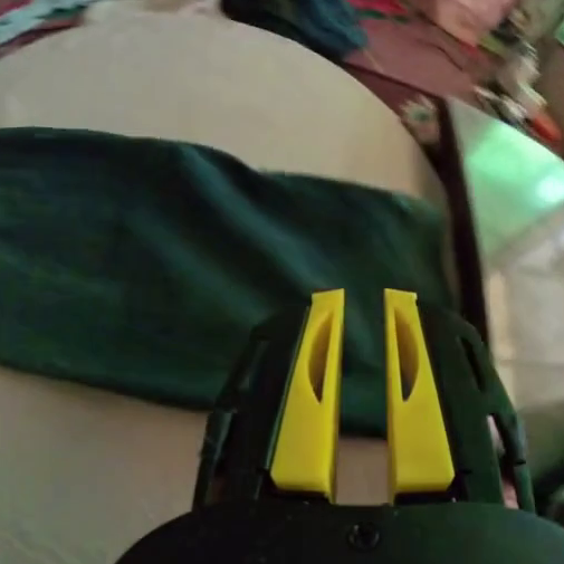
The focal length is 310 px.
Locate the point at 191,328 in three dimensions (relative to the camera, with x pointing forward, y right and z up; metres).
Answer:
(0.258, -0.076, -0.038)

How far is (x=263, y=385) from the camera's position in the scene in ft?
0.269

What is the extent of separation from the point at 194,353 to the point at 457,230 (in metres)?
0.344

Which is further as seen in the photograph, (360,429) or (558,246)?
(558,246)

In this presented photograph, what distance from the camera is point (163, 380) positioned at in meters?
0.241

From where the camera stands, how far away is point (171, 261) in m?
0.278

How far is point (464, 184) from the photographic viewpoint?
14.10 inches

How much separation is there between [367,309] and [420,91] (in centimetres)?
63.6

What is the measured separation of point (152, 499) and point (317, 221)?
0.958 ft

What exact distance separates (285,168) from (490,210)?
0.271 metres

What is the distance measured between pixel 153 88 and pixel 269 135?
0.198 meters

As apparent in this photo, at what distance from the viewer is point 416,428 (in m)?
0.062

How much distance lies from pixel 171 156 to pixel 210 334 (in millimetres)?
200

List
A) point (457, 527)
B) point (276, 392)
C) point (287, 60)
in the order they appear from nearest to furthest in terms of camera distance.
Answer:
point (457, 527) < point (276, 392) < point (287, 60)

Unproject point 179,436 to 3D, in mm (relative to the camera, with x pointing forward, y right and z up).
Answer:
(229, -86, -118)

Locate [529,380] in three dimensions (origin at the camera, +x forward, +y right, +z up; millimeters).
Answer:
(253, 260, -107)

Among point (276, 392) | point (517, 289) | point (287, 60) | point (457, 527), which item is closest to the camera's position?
point (457, 527)

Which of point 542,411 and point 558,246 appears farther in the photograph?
point 558,246

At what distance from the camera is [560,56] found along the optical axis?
2.421 feet

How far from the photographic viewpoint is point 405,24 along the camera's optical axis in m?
0.849

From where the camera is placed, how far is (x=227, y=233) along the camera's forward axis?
0.294 m

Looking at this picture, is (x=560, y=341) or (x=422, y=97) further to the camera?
(x=422, y=97)

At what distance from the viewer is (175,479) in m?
0.214
